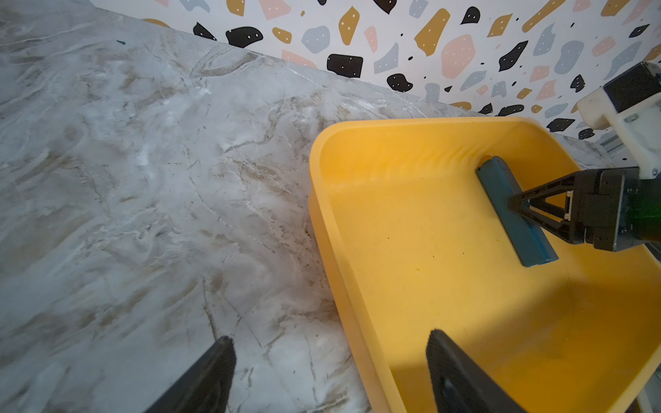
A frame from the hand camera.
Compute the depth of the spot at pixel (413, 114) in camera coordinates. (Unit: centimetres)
34.7
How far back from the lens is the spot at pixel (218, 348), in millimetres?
85
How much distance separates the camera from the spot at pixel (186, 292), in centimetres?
16.9
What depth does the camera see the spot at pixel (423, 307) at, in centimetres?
21.2
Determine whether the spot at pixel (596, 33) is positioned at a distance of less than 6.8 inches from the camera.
no
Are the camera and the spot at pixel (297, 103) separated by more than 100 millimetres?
yes
